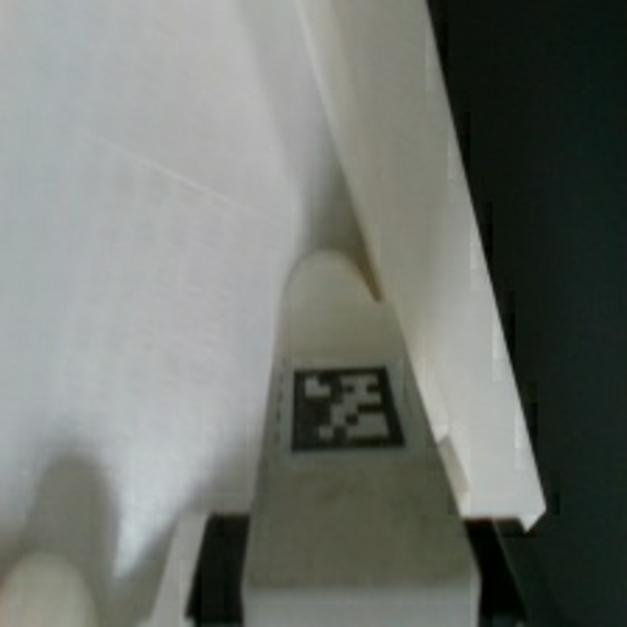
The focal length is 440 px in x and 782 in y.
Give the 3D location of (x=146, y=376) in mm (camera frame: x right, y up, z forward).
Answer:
(-56, -12, 145)

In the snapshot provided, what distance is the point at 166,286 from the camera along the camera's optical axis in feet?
0.461

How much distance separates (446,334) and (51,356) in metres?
0.122

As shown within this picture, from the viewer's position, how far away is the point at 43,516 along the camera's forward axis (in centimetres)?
15.0

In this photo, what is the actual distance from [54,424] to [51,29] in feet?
0.227

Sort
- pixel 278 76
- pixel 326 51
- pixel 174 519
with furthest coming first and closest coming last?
pixel 174 519
pixel 278 76
pixel 326 51

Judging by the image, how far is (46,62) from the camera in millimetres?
126

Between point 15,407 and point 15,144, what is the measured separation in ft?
0.156

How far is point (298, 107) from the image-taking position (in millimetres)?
135

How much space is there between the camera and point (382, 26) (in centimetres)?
10.9

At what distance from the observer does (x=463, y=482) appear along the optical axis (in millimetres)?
135

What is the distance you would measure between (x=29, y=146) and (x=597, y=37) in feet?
0.582

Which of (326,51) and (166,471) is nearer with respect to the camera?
(326,51)

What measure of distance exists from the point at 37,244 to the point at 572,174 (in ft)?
0.567

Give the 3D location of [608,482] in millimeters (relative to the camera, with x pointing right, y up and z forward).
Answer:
(115, -39, 176)

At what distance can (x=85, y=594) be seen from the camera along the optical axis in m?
0.153

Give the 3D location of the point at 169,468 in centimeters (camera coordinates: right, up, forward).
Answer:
(-5.1, -3.1, 15.1)

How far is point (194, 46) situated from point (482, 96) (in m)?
0.090

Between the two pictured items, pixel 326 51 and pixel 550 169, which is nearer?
pixel 326 51

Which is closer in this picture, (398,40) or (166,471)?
(398,40)

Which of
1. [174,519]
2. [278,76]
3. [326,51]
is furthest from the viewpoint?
[174,519]

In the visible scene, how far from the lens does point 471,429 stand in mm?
132

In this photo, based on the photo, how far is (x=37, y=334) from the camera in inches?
5.46
